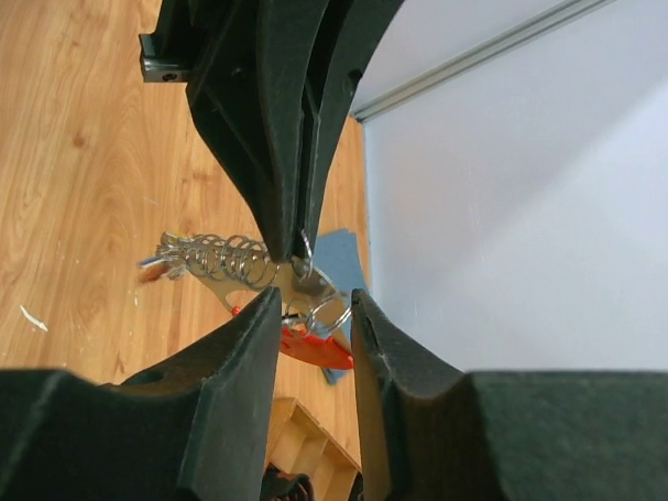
Looking through the camera, the spot at (621, 163) is about 686 mm away.
The direct distance between the spot at (216, 145) and the spot at (621, 163) works out to 725 mm.
The picture puts the spot at (649, 222) at a depth of 641 mm.
Measured from the camera, the farther of the spot at (469, 116) and the spot at (216, 145) is the spot at (469, 116).
